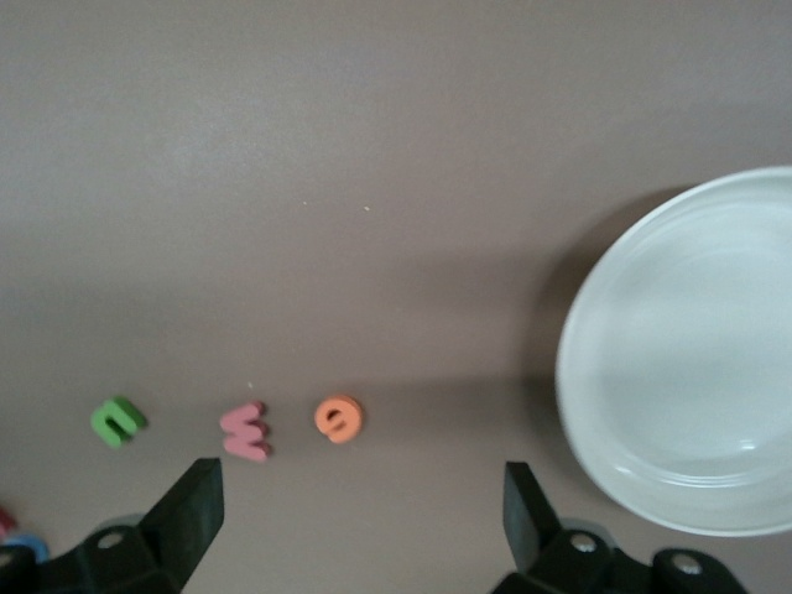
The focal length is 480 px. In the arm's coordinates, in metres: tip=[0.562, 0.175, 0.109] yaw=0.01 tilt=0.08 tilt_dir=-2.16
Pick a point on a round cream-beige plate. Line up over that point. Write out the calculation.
Round cream-beige plate: pixel (693, 373)
Going straight down, the gripper lands at: (387, 366)
Error right in the image ≈ 0.172 m
Error up in the image ≈ -0.002 m
Image right, in the arm's axes = (cos(yaw), sin(yaw)) = (cos(0.01), sin(0.01)) = (1.000, 0.010)
Image up, in the arm's axes = (-sin(yaw), cos(yaw)) = (-0.010, 1.000)
Move = error right * image right + error up * image up = 0.172 * (1.000, 0.010) + (-0.002) * (-0.010, 1.000) = (0.172, 0.000) m
Goal = tip + move = (0.562, 0.175) + (0.172, 0.000) = (0.734, 0.175) m
Distance to move = sqrt(0.172^2 + 0.000^2) = 0.172 m
Lined up to begin with (within 0.02 m)? 0.172 >= 0.02, so no
